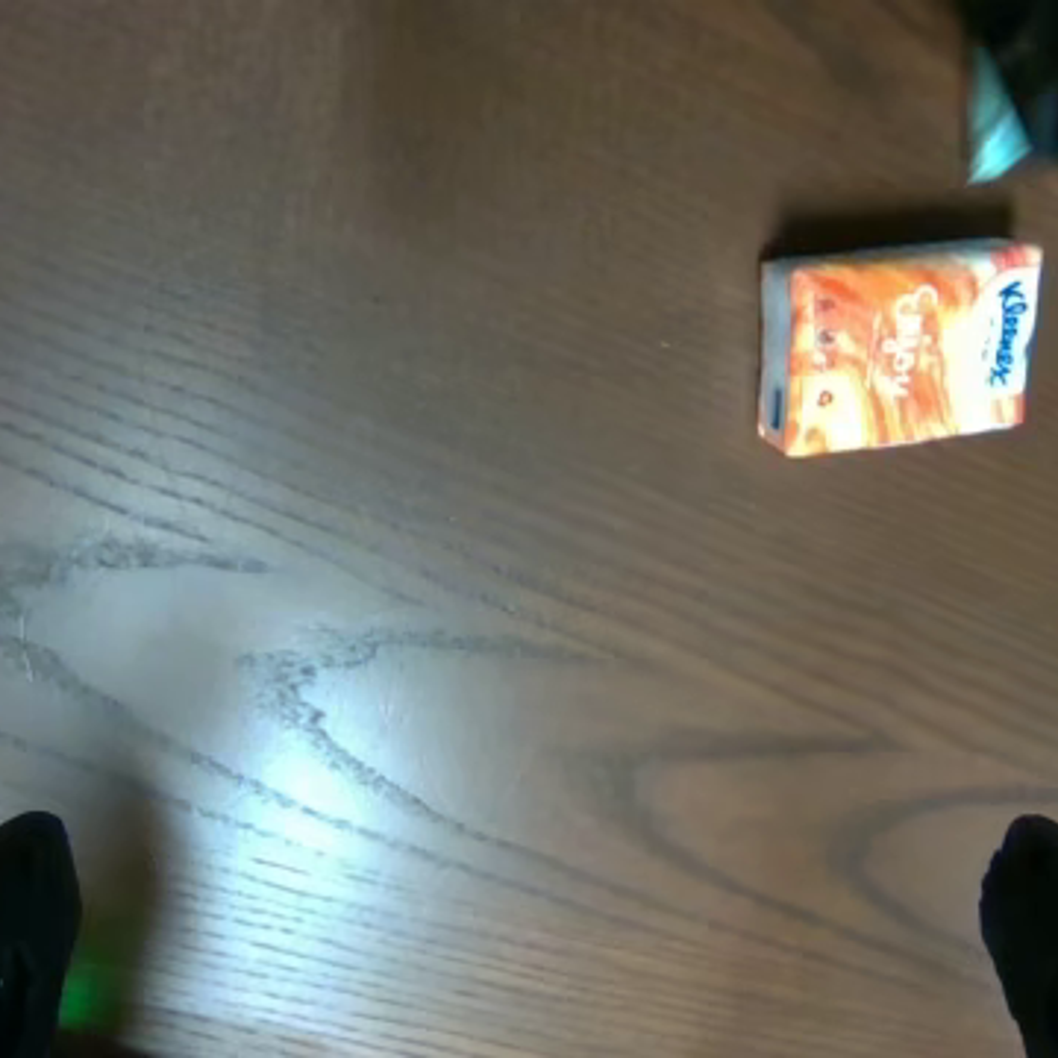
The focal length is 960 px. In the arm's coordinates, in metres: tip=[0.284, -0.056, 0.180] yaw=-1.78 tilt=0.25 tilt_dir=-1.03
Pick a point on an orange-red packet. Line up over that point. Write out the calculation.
Orange-red packet: at (903, 324)
Spot straight below the gripper: (400, 464)
Offset right in the image ≈ 0.134 m
Offset up in the image ≈ 0.042 m
Image right, in the arm's axes = (cos(yaw), sin(yaw)) = (cos(-1.78), sin(-1.78)) = (-0.208, -0.978)
Image up, in the arm's axes = (-sin(yaw), cos(yaw)) = (0.978, -0.208)
Move = offset right * image right + offset up * image up = 0.134 * (-0.208, -0.978) + 0.042 * (0.978, -0.208) = (0.013, -0.140) m
Goal = tip + move = (0.284, -0.056) + (0.013, -0.140) = (0.297, -0.196) m
Distance to move = sqrt(0.013^2 + (-0.140)^2) = 0.141 m
Lined up before the move (within 0.02 m)? 0.141 >= 0.02, so no
